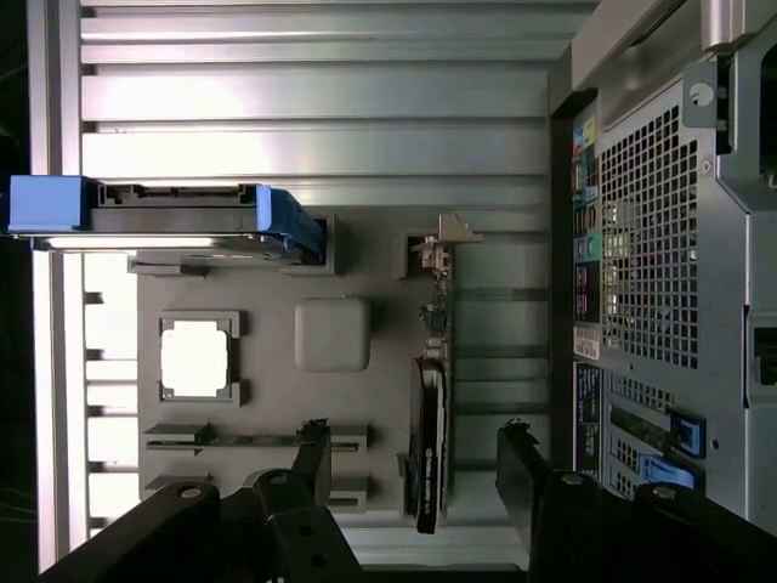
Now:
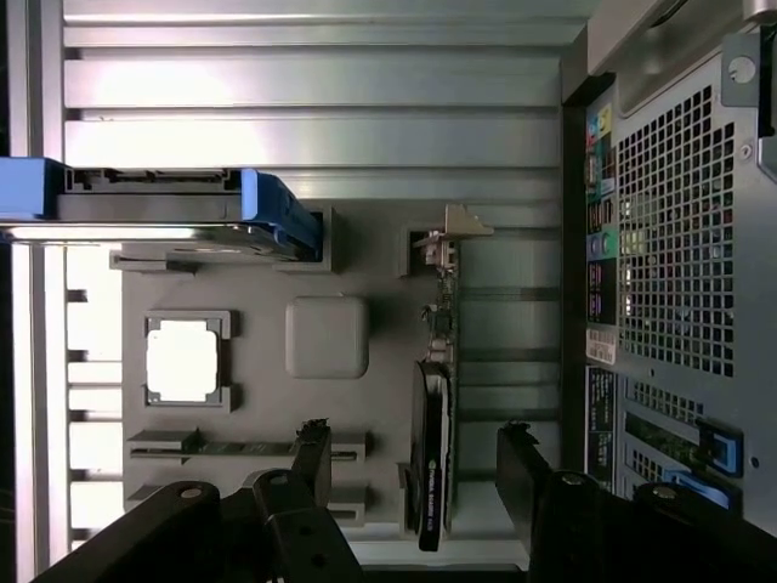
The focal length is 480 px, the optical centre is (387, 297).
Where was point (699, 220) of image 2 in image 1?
[670, 227]
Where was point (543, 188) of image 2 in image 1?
[532, 195]
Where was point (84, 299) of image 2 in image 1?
[100, 301]
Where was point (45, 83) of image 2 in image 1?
[63, 97]
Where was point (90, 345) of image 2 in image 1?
[107, 344]
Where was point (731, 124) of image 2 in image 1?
[694, 141]
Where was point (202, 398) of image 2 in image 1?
[213, 394]
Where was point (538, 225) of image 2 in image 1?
[528, 229]
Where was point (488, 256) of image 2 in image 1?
[482, 259]
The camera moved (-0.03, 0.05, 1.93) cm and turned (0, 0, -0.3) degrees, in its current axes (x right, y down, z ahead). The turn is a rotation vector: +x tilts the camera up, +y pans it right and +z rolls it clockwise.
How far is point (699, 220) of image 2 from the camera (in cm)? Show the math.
Same point in image 1: (670, 227)
Lens distortion: small
Corrected for the turn = (670, 227) rotated by (0, 0, 0.3) degrees = (670, 228)
Disparity in x = 670 - 699 = -29 px
Pixels from centre = 670 - 387 = 283 px
Depth = (focal length * move right - pixels from centre * move ahead) / disparity = (480 * (-0.03) - 283 * 1.93) / (-29) = (-14.4 - 546.19) / (-29) = -560.59 / (-29) = 19.3 cm
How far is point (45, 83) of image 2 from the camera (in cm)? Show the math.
Same point in image 1: (63, 97)
Lens distortion: small
Corrected for the turn = (63, 97) rotated by (0, 0, 0.3) degrees = (64, 95)
Disparity in x = 64 - 45 = 19 px
Pixels from centre = 64 - 387 = -323 px
Depth = (focal length * move right - pixels from centre * move ahead) / disparity = (480 * (-0.03) - (-323) * 1.93) / 19 = (-14.4 - (-623.39)) / 19 = 608.99 / 19 = 32.1 cm
